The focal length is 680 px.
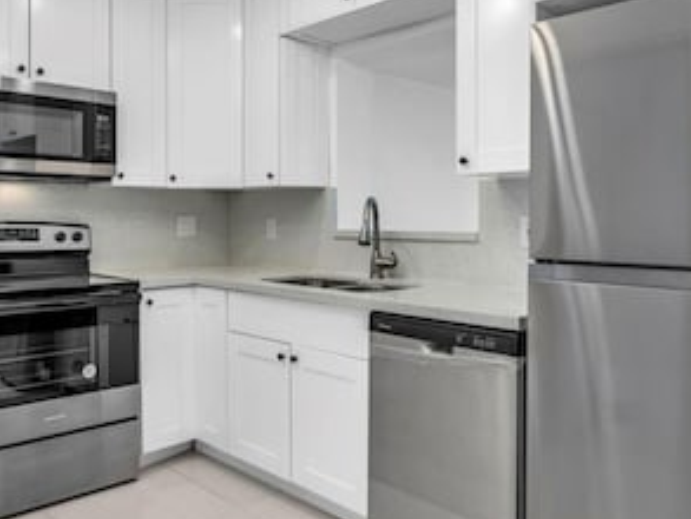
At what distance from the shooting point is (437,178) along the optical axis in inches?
120

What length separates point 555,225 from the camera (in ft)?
5.51

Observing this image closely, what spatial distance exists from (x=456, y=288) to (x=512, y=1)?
3.61ft

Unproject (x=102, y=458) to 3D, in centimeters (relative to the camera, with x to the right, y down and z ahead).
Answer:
(-105, 85, 296)

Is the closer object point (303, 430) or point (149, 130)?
point (303, 430)

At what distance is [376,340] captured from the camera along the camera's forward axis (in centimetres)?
239

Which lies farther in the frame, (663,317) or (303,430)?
(303,430)

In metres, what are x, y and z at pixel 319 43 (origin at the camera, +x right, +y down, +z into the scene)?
(-0.13, -1.11, 3.39)

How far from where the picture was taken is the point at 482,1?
2357mm

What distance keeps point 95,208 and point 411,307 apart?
2.05 metres

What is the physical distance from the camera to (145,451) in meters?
3.15

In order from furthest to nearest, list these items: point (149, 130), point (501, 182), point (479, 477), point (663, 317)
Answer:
point (149, 130), point (501, 182), point (479, 477), point (663, 317)

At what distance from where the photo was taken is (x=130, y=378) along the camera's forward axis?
3045 mm

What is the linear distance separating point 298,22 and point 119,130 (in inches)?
40.4

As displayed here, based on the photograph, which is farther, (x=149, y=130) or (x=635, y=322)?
(x=149, y=130)

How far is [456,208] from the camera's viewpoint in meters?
2.95

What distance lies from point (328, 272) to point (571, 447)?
2030 millimetres

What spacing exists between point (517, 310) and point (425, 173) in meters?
1.17

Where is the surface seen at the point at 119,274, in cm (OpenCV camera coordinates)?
(-114, 7, 341)

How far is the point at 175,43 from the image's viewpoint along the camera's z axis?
3.46 metres

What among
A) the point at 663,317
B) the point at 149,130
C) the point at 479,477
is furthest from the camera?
the point at 149,130

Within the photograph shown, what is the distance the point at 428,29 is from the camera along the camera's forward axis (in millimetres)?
3008

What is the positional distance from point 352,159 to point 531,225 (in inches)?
72.3
